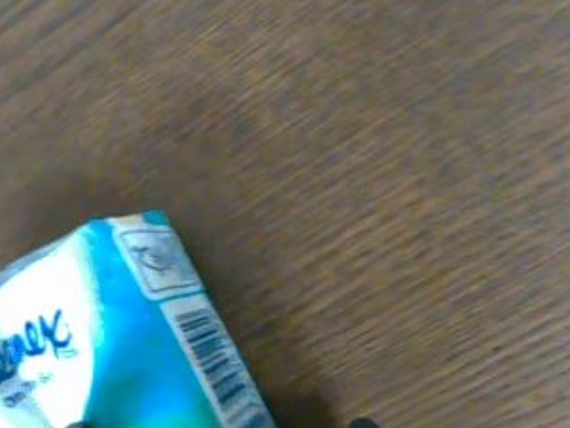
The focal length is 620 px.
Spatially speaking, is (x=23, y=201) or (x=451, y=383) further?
(x=23, y=201)

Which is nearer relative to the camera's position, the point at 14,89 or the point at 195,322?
the point at 195,322

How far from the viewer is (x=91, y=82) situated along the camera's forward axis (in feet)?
0.389

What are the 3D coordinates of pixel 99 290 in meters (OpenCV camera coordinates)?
(-0.027, 0.011, 0.086)

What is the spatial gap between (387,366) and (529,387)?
21 mm

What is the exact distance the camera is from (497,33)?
10.1 cm

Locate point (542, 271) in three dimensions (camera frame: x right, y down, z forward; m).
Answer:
(0.039, 0.009, 0.097)

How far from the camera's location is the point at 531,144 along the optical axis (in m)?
0.099

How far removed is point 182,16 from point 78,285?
0.183ft

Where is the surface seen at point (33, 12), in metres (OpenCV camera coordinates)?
(-0.052, -0.041, 0.123)

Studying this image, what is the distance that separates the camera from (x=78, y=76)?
119mm

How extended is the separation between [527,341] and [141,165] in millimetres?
73

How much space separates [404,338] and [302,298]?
0.71 inches

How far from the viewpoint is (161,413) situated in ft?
0.273

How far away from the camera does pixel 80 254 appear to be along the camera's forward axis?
0.087 metres

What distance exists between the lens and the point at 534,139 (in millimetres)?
99

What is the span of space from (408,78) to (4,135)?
0.264 feet

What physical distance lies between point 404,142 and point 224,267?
0.123 ft

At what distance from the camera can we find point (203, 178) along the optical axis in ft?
0.366

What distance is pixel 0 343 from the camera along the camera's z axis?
0.090 metres

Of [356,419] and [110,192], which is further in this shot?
[110,192]
